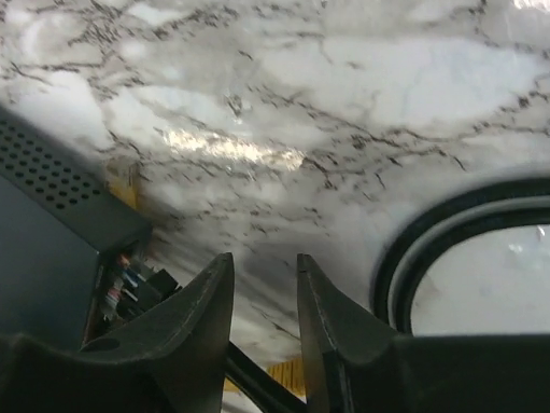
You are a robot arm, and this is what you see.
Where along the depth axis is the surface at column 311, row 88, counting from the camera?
About 12.7 cm.
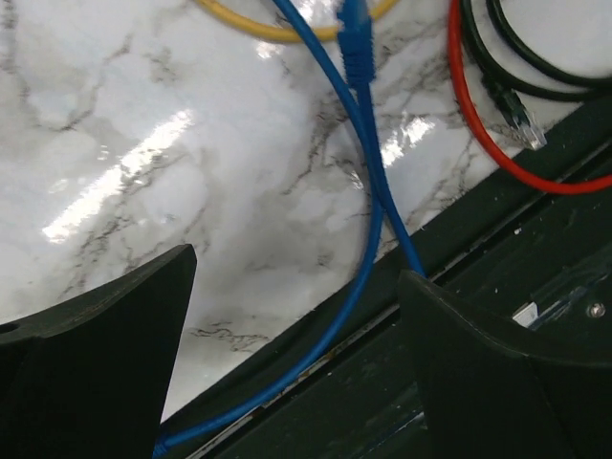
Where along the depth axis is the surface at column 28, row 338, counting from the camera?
About 7.0 cm.
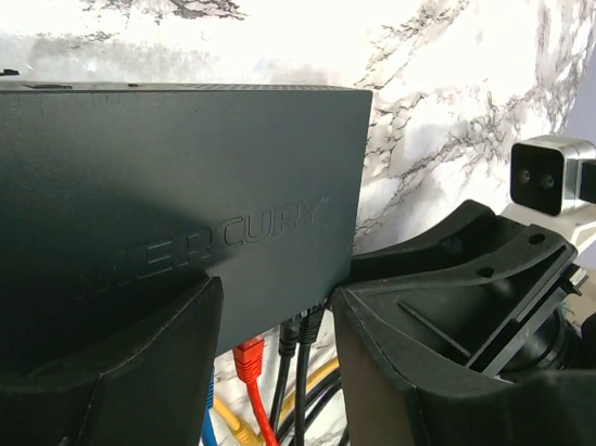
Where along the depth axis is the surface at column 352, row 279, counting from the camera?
About 22.9 cm.
